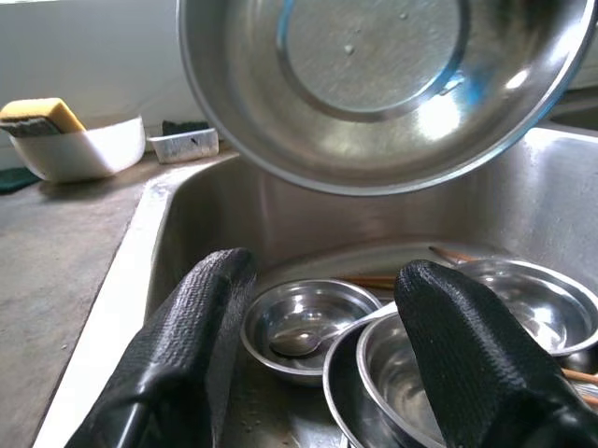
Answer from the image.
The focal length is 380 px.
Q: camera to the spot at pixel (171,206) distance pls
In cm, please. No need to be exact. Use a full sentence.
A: From the viewpoint of this photo, the spot at pixel (171,206) is 33cm away.
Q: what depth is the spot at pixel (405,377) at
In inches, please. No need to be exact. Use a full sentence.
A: Relative to the camera, the spot at pixel (405,377) sits at a depth of 12in.
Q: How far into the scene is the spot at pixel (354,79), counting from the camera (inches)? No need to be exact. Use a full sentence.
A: The distance from the camera to the spot at pixel (354,79) is 8in.
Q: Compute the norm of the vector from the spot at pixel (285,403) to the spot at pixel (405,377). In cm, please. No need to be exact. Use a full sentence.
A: The spot at pixel (285,403) and the spot at pixel (405,377) sit about 11cm from each other.
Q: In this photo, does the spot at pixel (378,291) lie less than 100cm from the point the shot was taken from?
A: yep
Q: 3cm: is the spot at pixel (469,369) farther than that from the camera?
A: yep
